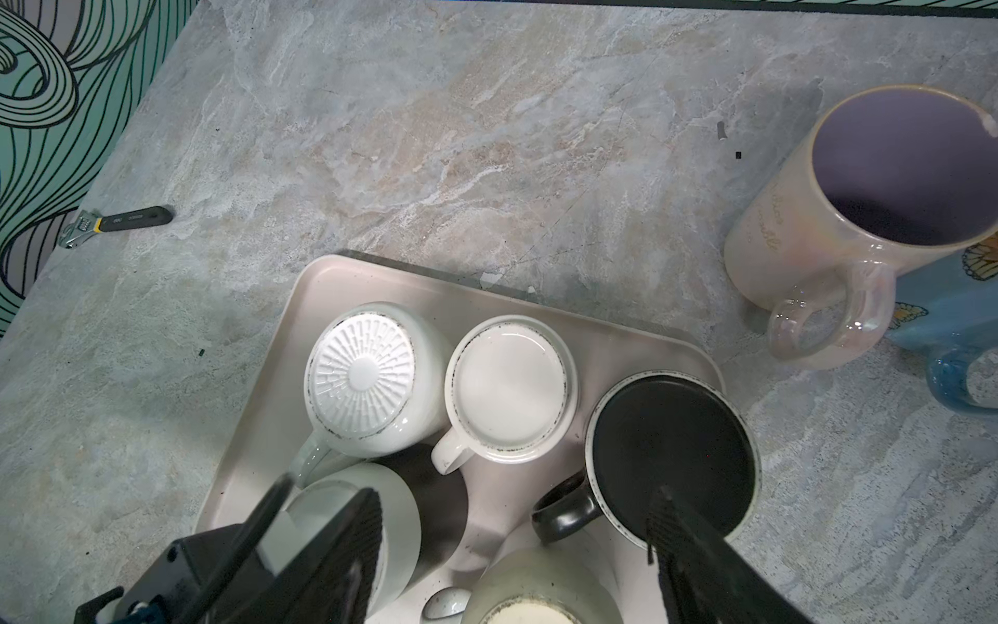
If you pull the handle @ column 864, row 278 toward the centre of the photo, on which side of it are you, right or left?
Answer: left
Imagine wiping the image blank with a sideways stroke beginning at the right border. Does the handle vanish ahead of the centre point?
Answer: yes
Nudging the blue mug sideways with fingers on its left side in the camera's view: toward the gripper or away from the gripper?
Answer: away from the gripper
